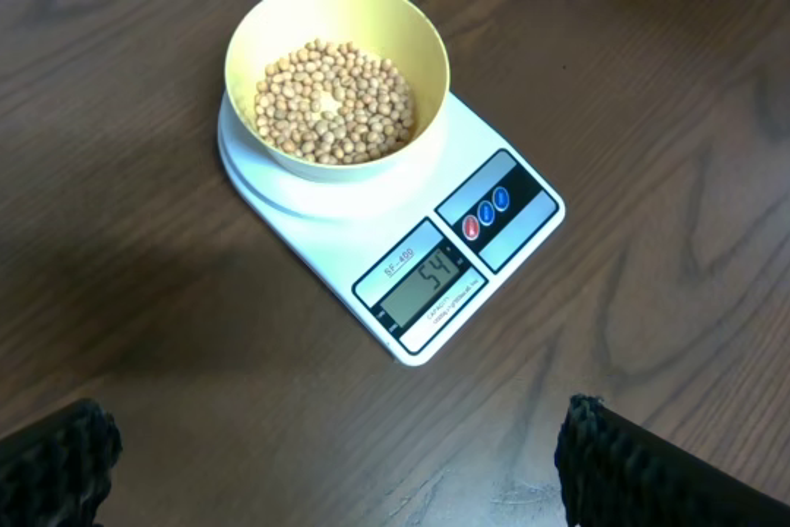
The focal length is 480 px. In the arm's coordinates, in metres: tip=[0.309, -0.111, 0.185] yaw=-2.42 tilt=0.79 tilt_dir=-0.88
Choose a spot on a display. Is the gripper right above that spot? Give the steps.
Display: pixel (427, 280)
Spot straight below the gripper: (329, 430)
Error right in the image ≈ 0.058 m
Error up in the image ≈ 0.086 m
Image right, in the arm's axes = (cos(yaw), sin(yaw)) = (cos(-2.42), sin(-2.42)) = (-0.751, -0.661)
Image up, in the arm's axes = (-sin(yaw), cos(yaw)) = (0.661, -0.751)
Move = error right × image right + error up × image up = 0.058 × (-0.751, -0.661) + 0.086 × (0.661, -0.751) = (0.013, -0.103) m
Target = tip + move = (0.309, -0.111) + (0.013, -0.103) = (0.322, -0.214) m
Distance to move = √(0.013² + (-0.103)²) = 0.104 m
Lined up (within 0.02 m)? 0.104 ≥ 0.02, so no
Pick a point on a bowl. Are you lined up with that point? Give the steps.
Bowl: pixel (382, 24)
Spot straight below the gripper: (329, 430)
Error right in the image ≈ 0.028 m
Error up in the image ≈ 0.229 m
Image right, in the arm's axes = (cos(yaw), sin(yaw)) = (cos(-2.42), sin(-2.42)) = (-0.751, -0.661)
Image up, in the arm's axes = (-sin(yaw), cos(yaw)) = (0.661, -0.751)
Move = error right × image right + error up × image up = 0.028 × (-0.751, -0.661) + 0.229 × (0.661, -0.751) = (0.130, -0.190) m
Target = tip + move = (0.309, -0.111) + (0.130, -0.190) = (0.439, -0.301) m
Distance to move = √(0.130² + (-0.190)²) = 0.230 m
Lined up (within 0.02 m)? 0.230 ≥ 0.02, so no
